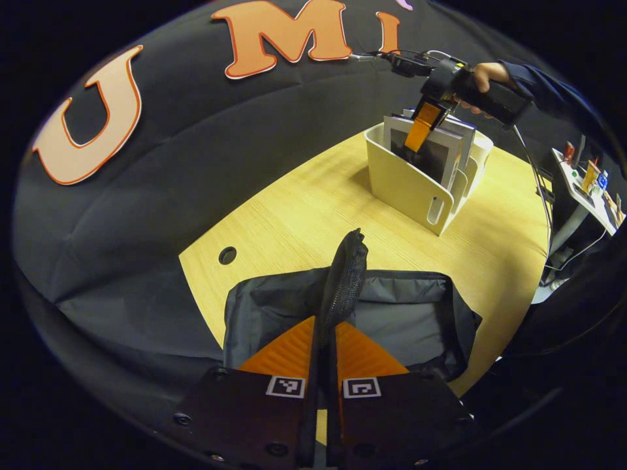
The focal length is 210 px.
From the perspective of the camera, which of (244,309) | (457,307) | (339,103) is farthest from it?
(339,103)

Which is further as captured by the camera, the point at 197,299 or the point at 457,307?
the point at 197,299

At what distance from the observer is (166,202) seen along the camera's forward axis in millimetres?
433

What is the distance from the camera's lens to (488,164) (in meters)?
0.518

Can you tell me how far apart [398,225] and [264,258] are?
13.06 inches

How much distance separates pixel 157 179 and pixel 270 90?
1.188 feet

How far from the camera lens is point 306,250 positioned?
48.1cm

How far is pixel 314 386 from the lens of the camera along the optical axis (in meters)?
0.064

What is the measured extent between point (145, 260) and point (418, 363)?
73.2 cm

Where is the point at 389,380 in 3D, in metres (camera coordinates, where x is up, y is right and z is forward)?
(-0.068, 0.030, 0.061)

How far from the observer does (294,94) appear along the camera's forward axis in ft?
1.437

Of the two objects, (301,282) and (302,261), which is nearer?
(301,282)

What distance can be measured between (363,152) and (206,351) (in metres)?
0.908

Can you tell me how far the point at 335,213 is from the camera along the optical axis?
1.740ft

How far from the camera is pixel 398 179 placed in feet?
1.327

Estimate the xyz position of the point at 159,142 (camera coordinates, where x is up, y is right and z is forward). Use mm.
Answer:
(231, -342, 322)

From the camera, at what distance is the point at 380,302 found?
34.0 centimetres

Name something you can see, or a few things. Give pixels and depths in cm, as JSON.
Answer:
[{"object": "schoolbag", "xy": [402, 313], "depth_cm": 31.8}]
